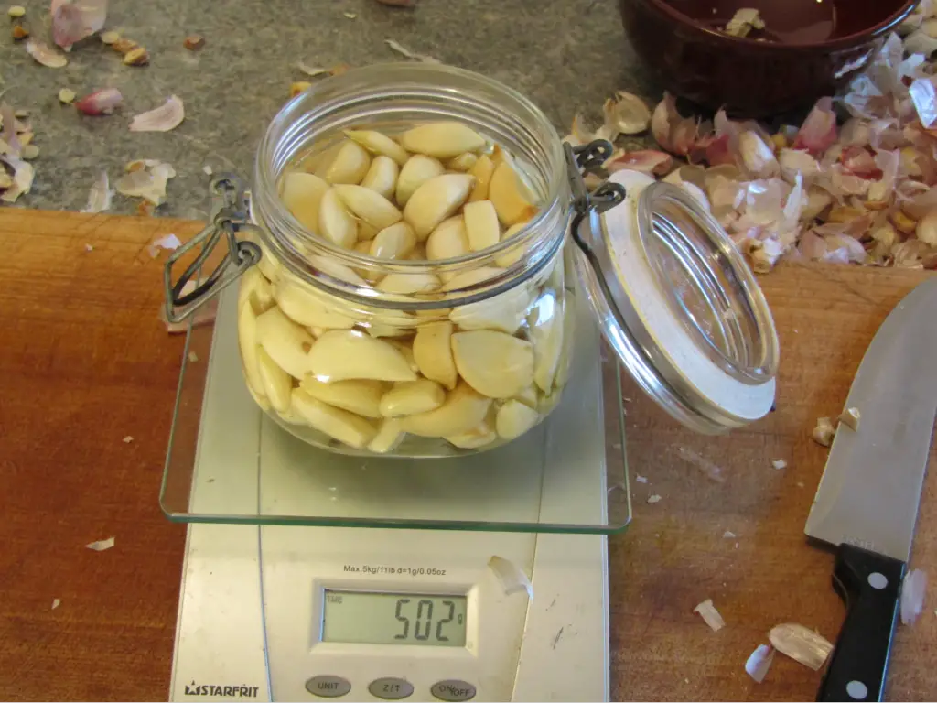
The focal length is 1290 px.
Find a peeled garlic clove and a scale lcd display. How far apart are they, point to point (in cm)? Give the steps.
Peeled garlic clove: at (356, 358), depth ≈ 38.5 cm
Scale lcd display: at (395, 618), depth ≈ 41.0 cm
Difference across the image ≈ 8.4 cm
Depth difference = 41.0 - 38.5 = 2.5 cm
Distance = sqrt(difference across the image^2 + depth difference^2) = sqrt(8.4^2 + 2.5^2) = 8.8 cm
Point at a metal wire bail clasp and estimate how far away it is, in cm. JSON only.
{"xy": [208, 241], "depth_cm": 41.4}
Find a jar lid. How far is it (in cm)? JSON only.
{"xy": [679, 306], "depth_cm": 40.9}
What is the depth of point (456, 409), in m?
0.392
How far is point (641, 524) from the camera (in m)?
0.453
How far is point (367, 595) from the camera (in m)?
0.414
